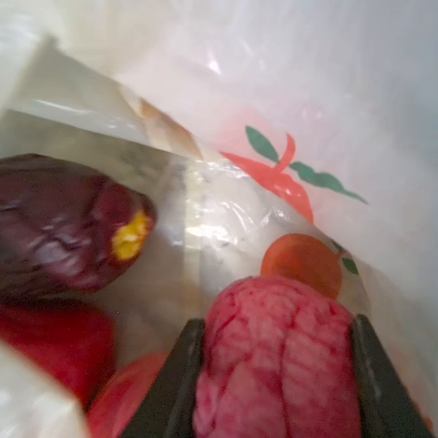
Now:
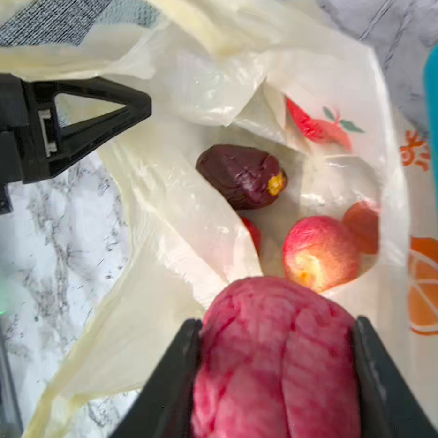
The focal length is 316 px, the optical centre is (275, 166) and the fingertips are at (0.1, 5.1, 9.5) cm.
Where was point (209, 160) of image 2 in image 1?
out of view
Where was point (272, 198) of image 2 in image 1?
[123, 267]
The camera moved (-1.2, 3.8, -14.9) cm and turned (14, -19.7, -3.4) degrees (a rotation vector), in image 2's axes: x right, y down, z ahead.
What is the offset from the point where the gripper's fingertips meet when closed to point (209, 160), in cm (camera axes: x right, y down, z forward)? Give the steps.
Same point in image 1: out of view, so can't triangulate
Estimated depth ≈ 28.4 cm
Right of the camera = (x − centre x) × depth / focal length = (209 − 275) × 28.4 / 316 = -5.9 cm
Down from the camera = (y − centre y) × depth / focal length = (160 − 166) × 28.4 / 316 = -0.5 cm
From the fingertips = (right, down, depth) − fingertips = (-5.9, -0.5, 28.4) − (0.1, 5.1, 9.5) = (-6.0, -5.6, 18.9) cm
Between the fingers? no
